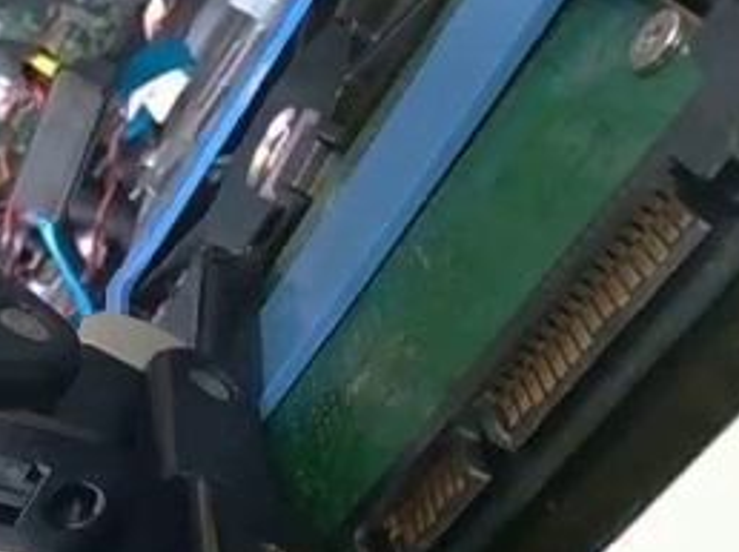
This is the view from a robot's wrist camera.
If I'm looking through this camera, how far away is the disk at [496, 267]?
10.7 cm.
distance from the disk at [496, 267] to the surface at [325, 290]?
2.7 cm.
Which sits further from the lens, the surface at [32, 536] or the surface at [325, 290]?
The surface at [325, 290].
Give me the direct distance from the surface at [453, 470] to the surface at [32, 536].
4.0 cm.
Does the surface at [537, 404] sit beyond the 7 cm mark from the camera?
Yes.
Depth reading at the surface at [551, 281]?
10.0 cm.
